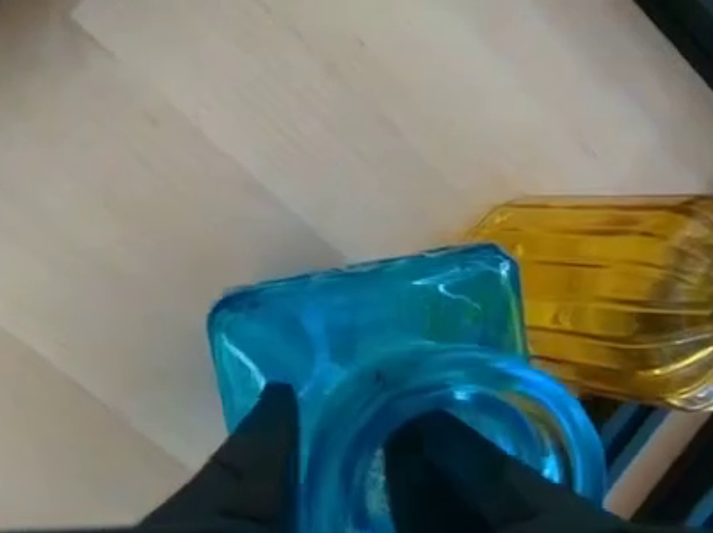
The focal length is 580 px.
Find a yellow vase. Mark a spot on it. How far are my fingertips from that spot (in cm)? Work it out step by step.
Where the fingertips would meet: at (334, 415), depth ≈ 10.9 cm
Yellow vase: at (688, 301), depth ≈ 13.2 cm
Ahead = object depth - fingertip depth = 13.2 - 10.9 = 2.3 cm
Right of the fingertips ≈ 8.4 cm
Down from the fingertips ≈ -2.2 cm
Total distance = √(ahead² + right² + down²) = √(2.3² + 8.4² + (-2.2)²) = 9.0 cm
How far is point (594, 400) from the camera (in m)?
0.221
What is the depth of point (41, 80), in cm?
18.2
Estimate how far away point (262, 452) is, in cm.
7.7
